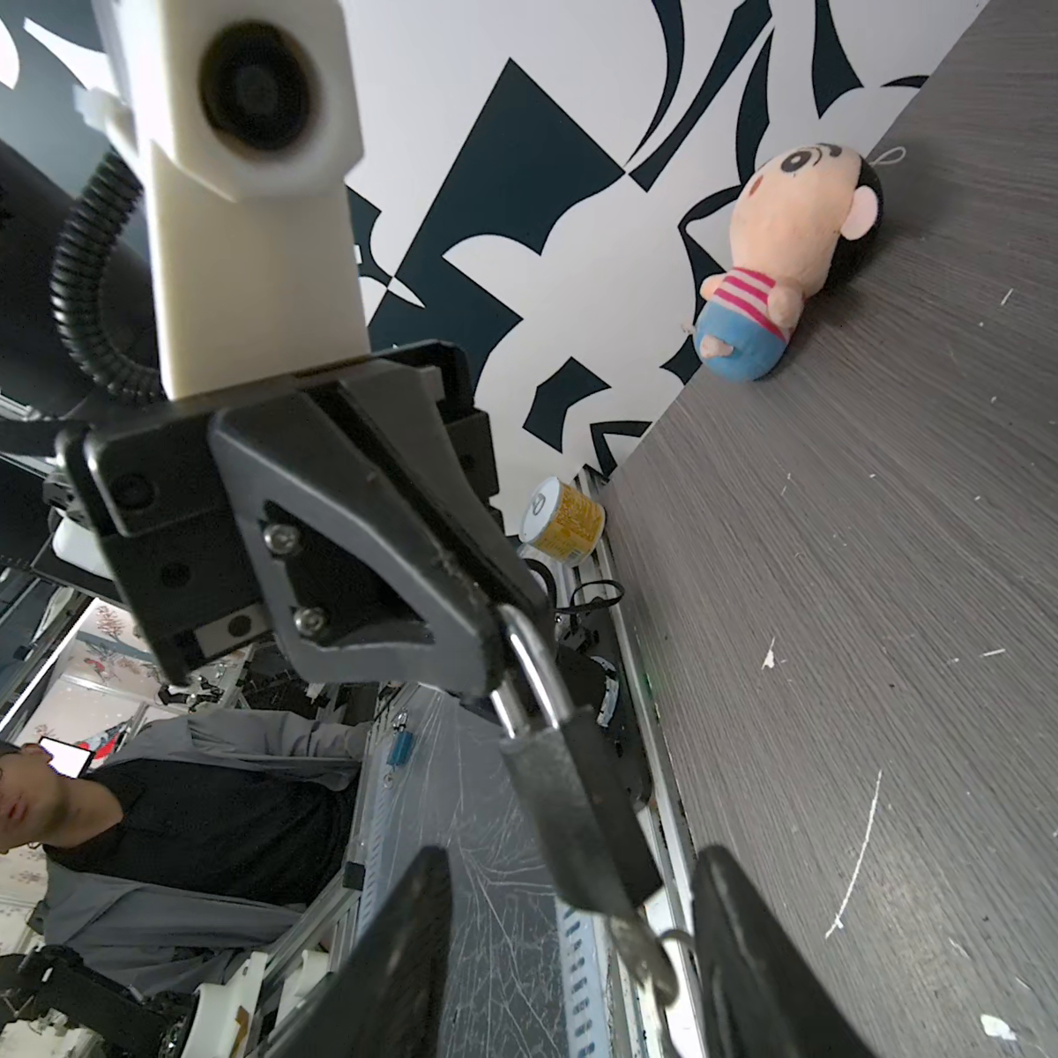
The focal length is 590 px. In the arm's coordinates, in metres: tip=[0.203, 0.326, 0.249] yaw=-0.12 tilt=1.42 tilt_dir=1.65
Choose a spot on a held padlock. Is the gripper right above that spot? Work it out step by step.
Held padlock: pixel (580, 806)
Going straight down, the gripper lands at: (570, 876)
Offset right in the image ≈ 0.008 m
Offset up in the image ≈ 0.007 m
Image right, in the arm's axes = (cos(yaw), sin(yaw)) = (cos(-0.12), sin(-0.12)) = (0.993, -0.120)
Image up, in the arm's axes = (-sin(yaw), cos(yaw)) = (0.120, 0.993)
Move = offset right × image right + offset up × image up = 0.008 × (0.993, -0.120) + 0.007 × (0.120, 0.993) = (0.009, 0.006) m
New position = tip + move = (0.203, 0.326) + (0.009, 0.006) = (0.212, 0.332) m
Distance to move = √(0.009² + 0.006²) = 0.011 m
Lined up (within 0.02 m)? 0.011 < 0.02, so yes
